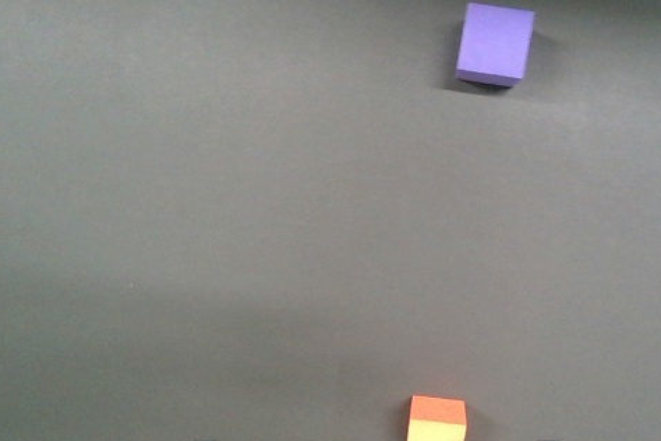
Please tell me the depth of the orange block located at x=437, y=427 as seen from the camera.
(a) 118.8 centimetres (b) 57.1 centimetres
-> (b) 57.1 centimetres
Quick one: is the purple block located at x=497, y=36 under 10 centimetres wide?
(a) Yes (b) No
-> (a) Yes
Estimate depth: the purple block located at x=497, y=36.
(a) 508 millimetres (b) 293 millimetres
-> (a) 508 millimetres
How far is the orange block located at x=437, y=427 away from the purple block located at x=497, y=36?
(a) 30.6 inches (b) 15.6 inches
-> (b) 15.6 inches
